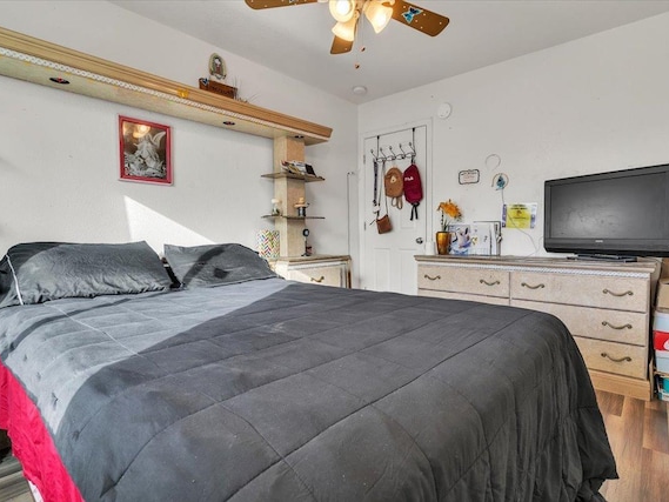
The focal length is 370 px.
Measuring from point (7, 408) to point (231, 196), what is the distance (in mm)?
2139

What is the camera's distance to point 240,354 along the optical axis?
1.08 metres

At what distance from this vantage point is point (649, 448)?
181 cm

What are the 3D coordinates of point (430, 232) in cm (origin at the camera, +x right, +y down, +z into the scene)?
(106, -21, 400)

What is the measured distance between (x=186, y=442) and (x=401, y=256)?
12.4 feet

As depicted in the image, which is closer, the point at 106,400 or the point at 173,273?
the point at 106,400

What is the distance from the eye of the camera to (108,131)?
261 cm

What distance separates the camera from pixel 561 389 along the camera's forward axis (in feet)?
4.35

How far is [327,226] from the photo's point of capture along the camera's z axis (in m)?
4.25

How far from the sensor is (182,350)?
1104 mm

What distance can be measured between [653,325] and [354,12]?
2723 millimetres

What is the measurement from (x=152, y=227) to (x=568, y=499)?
290 cm

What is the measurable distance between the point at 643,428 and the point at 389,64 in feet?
11.0

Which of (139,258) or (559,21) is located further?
(559,21)

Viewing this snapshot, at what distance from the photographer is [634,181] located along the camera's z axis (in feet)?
8.36

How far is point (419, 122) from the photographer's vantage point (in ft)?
13.2

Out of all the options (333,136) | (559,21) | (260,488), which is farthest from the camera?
(333,136)

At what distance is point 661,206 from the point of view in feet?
7.96

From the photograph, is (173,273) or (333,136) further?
(333,136)

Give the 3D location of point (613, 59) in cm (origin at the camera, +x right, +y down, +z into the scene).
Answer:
(223, -153, 286)

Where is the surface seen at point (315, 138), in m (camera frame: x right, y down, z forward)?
(-0.18, -1.09, 3.55)

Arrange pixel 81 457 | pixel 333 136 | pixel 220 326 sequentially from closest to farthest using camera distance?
1. pixel 81 457
2. pixel 220 326
3. pixel 333 136

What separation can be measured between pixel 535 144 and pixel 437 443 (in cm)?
331
